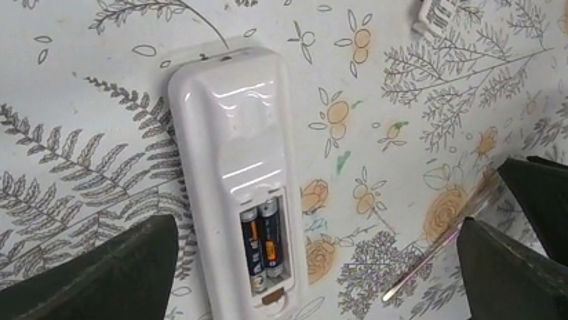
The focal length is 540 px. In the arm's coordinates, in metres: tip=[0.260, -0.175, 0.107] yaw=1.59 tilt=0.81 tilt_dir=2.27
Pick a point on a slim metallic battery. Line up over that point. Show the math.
Slim metallic battery: at (248, 215)
Going straight down, the gripper lands at: (195, 152)
Offset right in the picture ≈ 0.020 m
Offset up in the picture ≈ -0.033 m
Picture right, in the arm's axes = (cos(yaw), sin(yaw)) = (cos(1.59), sin(1.59)) = (-0.019, 1.000)
Picture up, in the arm's axes = (-sin(yaw), cos(yaw)) = (-1.000, -0.019)
Move = offset right × picture right + offset up × picture up = 0.020 × (-0.019, 1.000) + (-0.033) × (-1.000, -0.019) = (0.033, 0.021) m
Target = tip + move = (0.260, -0.175) + (0.033, 0.021) = (0.293, -0.154) m
Distance to move = √(0.033² + 0.021²) = 0.039 m
Lined up before the move (within 0.02 m)? 0.039 ≥ 0.02, so no
